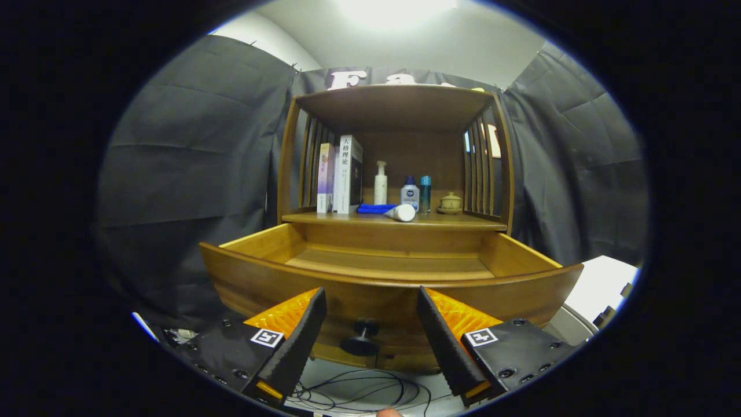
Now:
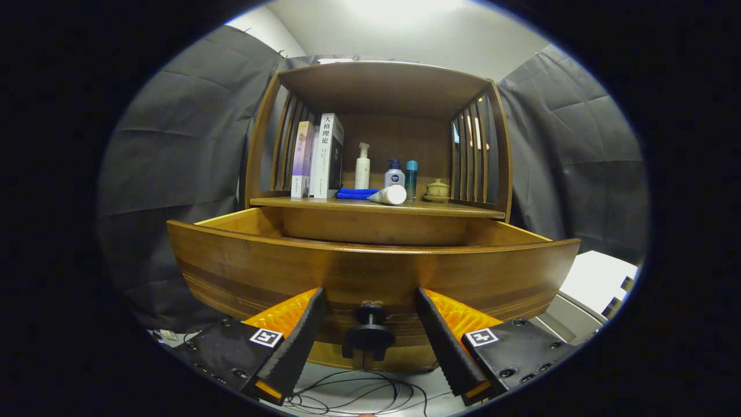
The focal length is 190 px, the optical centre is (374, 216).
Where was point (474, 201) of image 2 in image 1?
[483, 213]
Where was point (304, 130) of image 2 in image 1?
[325, 152]
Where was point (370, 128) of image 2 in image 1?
[386, 144]
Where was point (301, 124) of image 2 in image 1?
[322, 146]
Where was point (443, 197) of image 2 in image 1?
[456, 210]
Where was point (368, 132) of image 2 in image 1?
[385, 149]
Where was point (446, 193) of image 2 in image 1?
[458, 205]
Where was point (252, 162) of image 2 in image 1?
[281, 183]
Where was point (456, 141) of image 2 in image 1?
[468, 153]
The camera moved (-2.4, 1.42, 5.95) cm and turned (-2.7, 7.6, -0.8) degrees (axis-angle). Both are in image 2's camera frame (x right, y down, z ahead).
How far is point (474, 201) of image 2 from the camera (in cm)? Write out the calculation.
Same point in image 1: (483, 213)
Lens distortion: too large to triangulate
Depth ≈ 46.7 cm
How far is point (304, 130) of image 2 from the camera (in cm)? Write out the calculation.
Same point in image 1: (325, 152)
Lens distortion: too large to triangulate
Depth ≈ 43.6 cm
